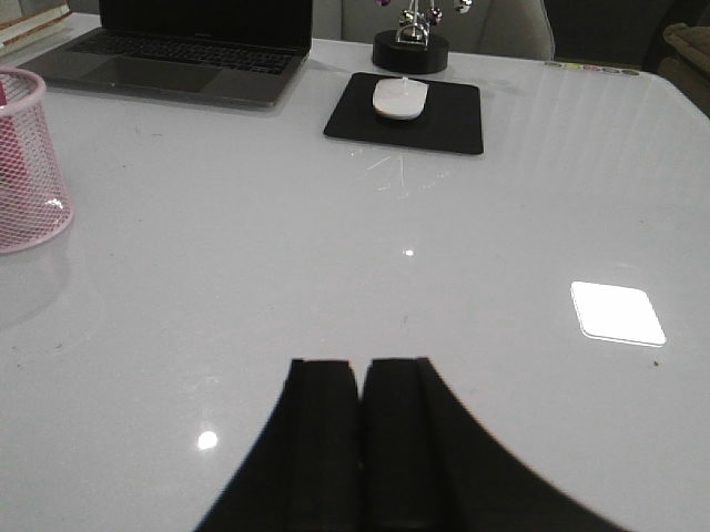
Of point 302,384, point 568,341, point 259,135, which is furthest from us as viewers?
point 259,135

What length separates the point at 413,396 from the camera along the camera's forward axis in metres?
0.10

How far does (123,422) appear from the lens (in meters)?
0.27

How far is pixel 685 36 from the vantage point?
1.44 m

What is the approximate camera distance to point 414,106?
58.9cm

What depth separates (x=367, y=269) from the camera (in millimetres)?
383

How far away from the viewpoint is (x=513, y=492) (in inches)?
2.85

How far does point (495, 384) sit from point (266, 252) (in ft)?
0.59

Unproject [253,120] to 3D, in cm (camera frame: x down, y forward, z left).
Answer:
(-14.0, 57.6, 10.3)

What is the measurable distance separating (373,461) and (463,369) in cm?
23.9

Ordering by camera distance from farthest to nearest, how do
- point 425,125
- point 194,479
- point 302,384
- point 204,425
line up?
point 425,125 → point 204,425 → point 194,479 → point 302,384

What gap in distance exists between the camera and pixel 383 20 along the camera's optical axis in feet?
3.17

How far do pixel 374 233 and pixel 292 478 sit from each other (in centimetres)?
34.7

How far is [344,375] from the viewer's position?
10.7cm

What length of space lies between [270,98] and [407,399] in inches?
21.84

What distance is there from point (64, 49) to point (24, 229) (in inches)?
16.50

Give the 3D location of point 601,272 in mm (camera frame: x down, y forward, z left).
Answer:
(14, 400, -182)

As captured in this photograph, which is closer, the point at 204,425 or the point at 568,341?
the point at 204,425

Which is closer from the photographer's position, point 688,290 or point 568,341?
point 568,341

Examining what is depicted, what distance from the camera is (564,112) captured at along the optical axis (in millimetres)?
656

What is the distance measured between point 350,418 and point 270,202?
14.42 inches

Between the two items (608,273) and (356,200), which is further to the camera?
(356,200)

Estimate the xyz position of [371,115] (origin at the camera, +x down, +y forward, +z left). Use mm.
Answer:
(-152, 603, -21)
